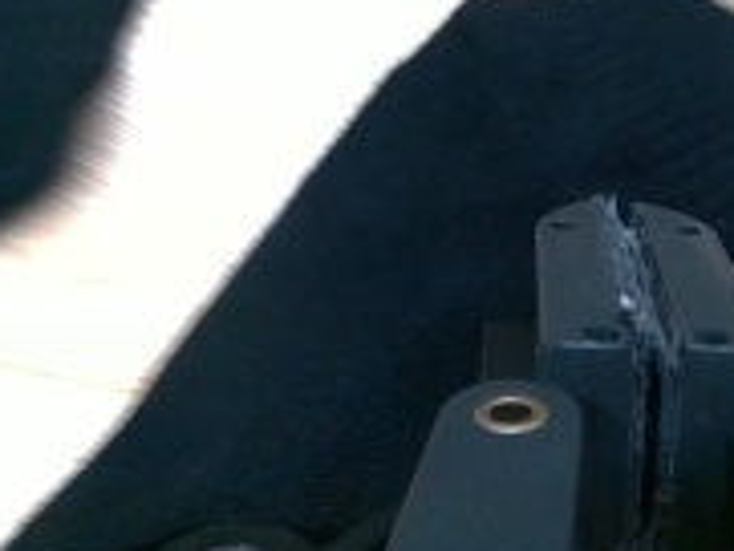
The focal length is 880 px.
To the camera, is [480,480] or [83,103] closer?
[480,480]

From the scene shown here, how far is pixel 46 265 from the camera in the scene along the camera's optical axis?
15.8 centimetres

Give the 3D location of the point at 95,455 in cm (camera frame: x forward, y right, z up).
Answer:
(12.4, -3.4, -2.3)

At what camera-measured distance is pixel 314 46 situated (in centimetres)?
17.3

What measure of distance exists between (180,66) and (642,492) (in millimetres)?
127

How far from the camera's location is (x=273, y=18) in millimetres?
178

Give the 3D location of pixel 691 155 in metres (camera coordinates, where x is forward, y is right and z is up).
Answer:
(0.117, 0.045, 0.017)

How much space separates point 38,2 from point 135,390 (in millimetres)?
89

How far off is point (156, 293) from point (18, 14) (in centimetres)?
7.2

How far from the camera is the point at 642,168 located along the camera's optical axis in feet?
0.386

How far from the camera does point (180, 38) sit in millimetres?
179

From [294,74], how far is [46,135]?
0.147ft

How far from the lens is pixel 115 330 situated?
0.151 meters

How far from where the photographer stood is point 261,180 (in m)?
0.160

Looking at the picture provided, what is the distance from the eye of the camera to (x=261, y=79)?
0.562ft
